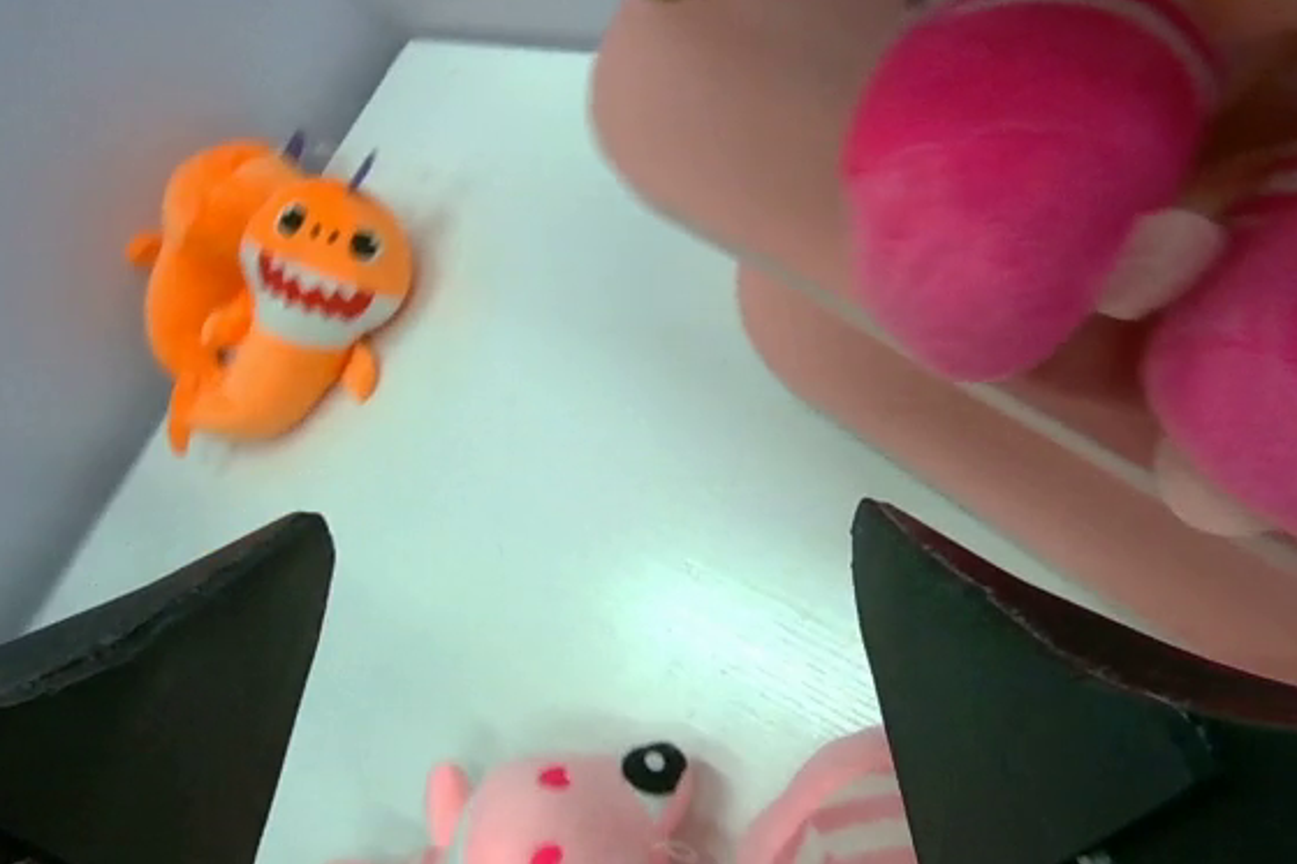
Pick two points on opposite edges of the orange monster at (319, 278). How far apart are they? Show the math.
Real size ~ 21.2 cm
Endpoints: (255, 437), (368, 160)
Apparent size = sqrt((368 - 255)**2 + (437 - 160)**2) = 299 px
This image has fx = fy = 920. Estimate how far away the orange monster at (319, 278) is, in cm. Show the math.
Distance = focal length * real size / apparent size = 920 * 21.2 / 299 = 65.2 cm
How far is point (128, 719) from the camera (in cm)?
8.8
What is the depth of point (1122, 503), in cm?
36.4
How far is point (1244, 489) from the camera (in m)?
0.173
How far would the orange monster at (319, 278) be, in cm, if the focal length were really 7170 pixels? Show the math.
Distance = focal length * real size / apparent size = 7170 * 21.2 / 299 = 508.4 cm
